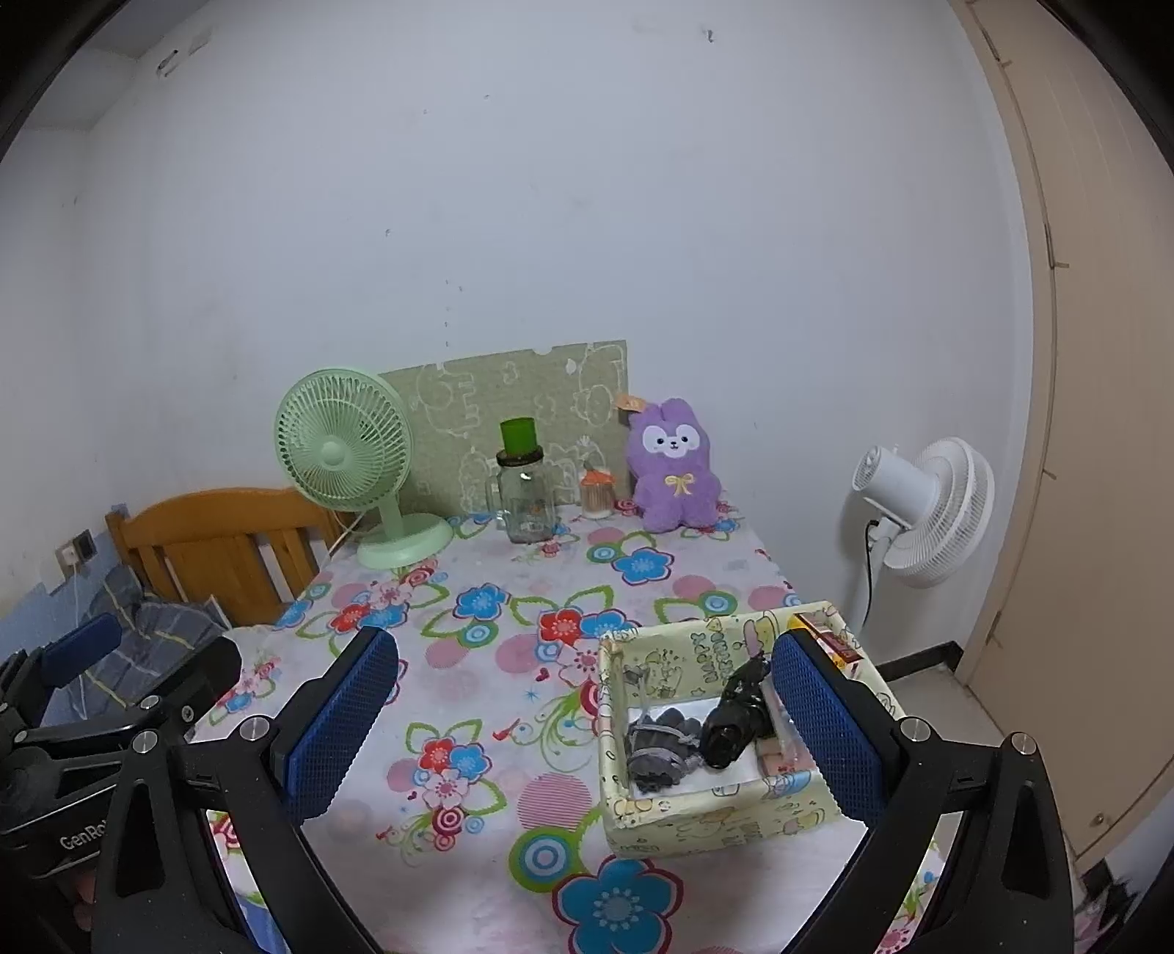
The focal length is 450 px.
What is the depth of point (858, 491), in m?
0.69
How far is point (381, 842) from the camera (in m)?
0.25
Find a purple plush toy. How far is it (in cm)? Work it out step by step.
Position in the image: (679, 488)
Endpoints: (633, 472), (708, 459)
Size in pixels = sqrt((708 - 633)^2 + (472 - 459)^2) = 76 px
Physical size ≈ 12.1 cm
Depth = focal length * physical size / size in pixels = 450 * 12.1 / 76 = 71.6 cm
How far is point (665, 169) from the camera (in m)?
0.59
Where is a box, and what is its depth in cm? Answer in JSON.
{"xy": [690, 660], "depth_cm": 33.7}
